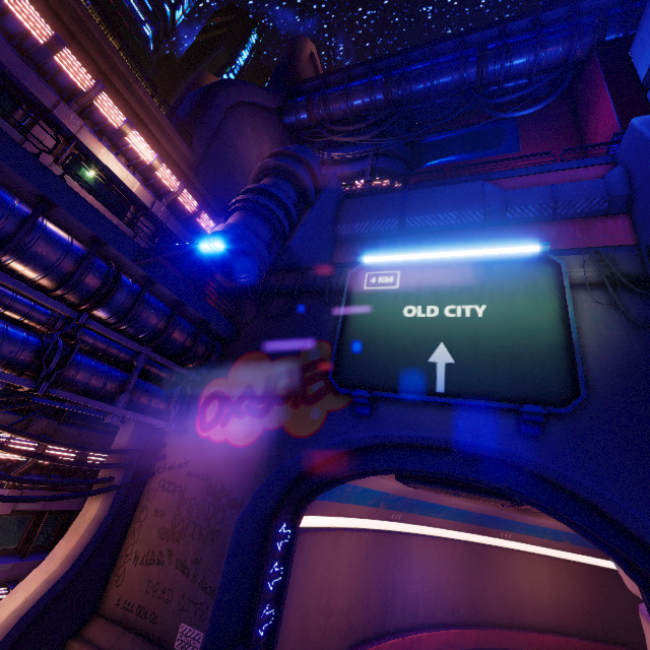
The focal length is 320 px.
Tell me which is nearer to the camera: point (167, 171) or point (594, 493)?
point (594, 493)

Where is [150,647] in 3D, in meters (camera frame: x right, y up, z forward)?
(-5.48, -10.14, 10.22)

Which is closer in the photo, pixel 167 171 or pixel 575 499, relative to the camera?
pixel 575 499

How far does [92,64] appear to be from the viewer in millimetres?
15633

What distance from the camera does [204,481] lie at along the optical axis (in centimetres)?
1235

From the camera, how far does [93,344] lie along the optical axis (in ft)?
36.5

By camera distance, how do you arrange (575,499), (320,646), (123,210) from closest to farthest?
(575,499) → (123,210) → (320,646)

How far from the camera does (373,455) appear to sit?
43.4 ft

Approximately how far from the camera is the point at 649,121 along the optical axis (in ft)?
43.5

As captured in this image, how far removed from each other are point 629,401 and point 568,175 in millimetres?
11997

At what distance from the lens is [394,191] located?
19.2 metres

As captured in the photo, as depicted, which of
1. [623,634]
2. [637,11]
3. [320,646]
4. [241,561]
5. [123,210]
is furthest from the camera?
[623,634]

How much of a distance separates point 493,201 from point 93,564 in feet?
72.5

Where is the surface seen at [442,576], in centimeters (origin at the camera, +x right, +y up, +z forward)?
(1033, -2213, 2861)

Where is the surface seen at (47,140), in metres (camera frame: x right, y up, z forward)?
(-10.98, 7.29, 12.85)

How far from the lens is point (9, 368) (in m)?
8.58

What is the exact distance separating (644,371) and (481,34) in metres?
32.3

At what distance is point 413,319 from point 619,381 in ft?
20.2

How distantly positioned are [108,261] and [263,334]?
6512 millimetres

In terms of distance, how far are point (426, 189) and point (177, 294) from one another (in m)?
13.8

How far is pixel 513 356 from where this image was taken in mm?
10211

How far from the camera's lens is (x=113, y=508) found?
11625 mm
